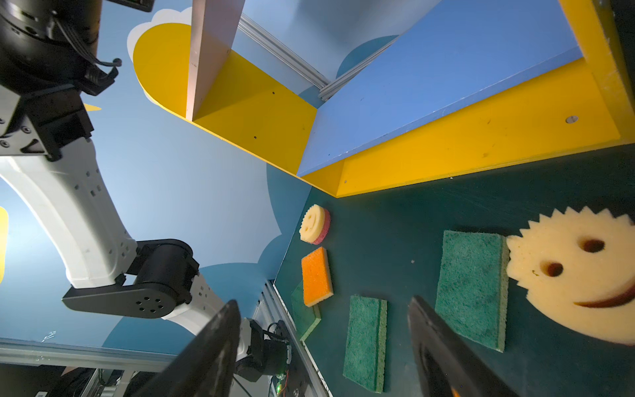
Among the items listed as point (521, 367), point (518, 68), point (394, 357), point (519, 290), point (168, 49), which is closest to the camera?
point (518, 68)

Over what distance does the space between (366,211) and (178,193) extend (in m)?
0.583

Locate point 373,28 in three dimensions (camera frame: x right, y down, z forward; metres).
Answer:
(0.136, -0.365, 0.568)

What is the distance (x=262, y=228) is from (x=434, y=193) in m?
0.613

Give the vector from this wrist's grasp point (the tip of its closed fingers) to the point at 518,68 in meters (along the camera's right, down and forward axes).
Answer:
(0.175, -0.142, 0.100)

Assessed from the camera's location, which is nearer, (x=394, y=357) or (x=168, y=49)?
(x=394, y=357)

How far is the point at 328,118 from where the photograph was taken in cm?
54.4

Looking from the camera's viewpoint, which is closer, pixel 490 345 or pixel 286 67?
pixel 490 345

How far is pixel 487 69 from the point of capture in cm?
21.9

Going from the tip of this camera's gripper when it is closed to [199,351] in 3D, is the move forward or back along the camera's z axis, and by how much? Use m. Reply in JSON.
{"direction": "back", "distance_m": 0.027}

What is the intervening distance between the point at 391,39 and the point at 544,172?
1.505 ft

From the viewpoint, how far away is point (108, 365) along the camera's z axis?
0.618m

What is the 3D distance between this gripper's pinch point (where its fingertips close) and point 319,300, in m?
0.452

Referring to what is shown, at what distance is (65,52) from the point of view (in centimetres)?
19.4

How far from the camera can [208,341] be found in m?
0.071

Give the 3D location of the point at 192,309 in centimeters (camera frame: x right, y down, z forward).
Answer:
(-20.0, 18.9, 35.0)

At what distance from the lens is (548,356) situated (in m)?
0.212

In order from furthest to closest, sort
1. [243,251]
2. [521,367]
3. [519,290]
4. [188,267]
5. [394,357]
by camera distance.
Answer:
[243,251] → [188,267] → [394,357] → [519,290] → [521,367]

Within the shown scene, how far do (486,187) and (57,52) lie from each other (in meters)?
0.491

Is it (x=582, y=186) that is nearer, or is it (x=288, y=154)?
(x=582, y=186)

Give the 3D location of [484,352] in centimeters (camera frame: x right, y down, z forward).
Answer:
(18.5, 18.1, 25.0)

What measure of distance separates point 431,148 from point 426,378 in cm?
39.0

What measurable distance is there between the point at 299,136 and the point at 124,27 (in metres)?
0.569

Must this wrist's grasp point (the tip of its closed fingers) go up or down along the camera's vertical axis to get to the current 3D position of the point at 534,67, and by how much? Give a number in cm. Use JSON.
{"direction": "up", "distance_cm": 13.9}

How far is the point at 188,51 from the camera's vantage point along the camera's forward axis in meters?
0.484

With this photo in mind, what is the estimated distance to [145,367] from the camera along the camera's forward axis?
0.653 m

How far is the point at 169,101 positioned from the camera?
446 millimetres
